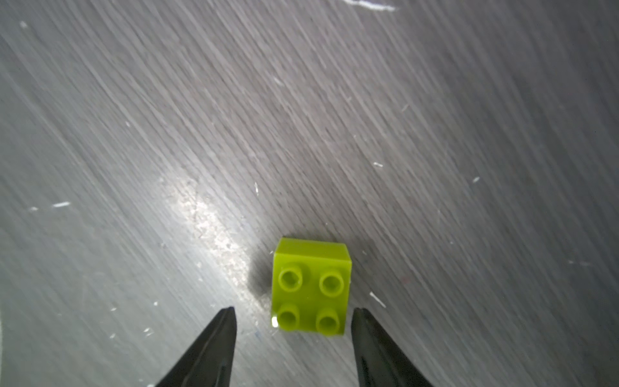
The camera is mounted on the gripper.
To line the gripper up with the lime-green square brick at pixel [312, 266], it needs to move 5 mm to the right.
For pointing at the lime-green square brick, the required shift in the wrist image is up.
